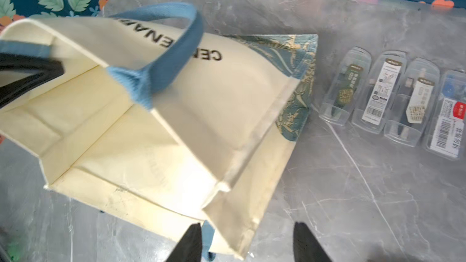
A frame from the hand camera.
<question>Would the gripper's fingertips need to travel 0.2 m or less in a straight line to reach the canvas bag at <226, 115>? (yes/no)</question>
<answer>yes</answer>
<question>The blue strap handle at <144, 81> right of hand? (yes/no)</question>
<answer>no</answer>
